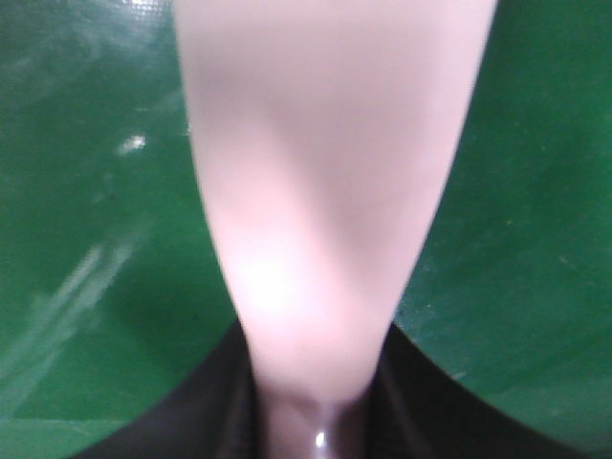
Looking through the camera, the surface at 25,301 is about 14 cm away.
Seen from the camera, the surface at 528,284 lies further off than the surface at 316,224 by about 7 cm.
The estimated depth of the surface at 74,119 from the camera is 12 cm.
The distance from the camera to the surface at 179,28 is 12 cm.
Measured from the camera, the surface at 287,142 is 7 cm away.
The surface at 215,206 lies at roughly 9 cm from the camera.
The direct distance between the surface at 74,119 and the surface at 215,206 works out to 5 cm.
